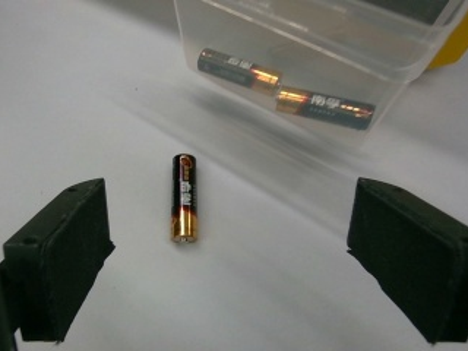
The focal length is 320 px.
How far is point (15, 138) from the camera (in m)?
0.215
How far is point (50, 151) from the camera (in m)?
0.207
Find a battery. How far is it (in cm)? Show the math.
Location: (183, 163)
Edges: (184, 154), (184, 242)
Size in pixels = 242 - 154 = 88 px
Actual size: about 5.0 cm
Depth = focal length * actual size / size in pixels = 320 * 5.0 / 88 = 18.2 cm
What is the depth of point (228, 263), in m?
0.164
